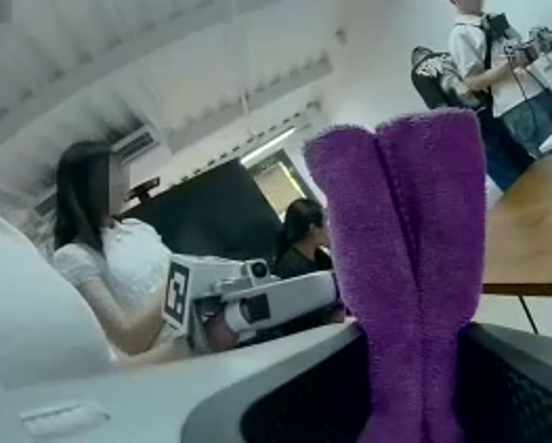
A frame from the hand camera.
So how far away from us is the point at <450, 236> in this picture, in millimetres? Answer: 88 mm.
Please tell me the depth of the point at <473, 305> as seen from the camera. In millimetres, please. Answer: It's 87 mm away.
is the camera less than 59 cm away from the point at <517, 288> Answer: yes
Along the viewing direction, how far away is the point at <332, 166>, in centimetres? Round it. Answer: About 10 cm from the camera.
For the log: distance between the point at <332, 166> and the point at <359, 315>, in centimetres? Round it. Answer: Estimated: 5 cm.
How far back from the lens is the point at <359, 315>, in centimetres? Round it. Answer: Its depth is about 10 cm.
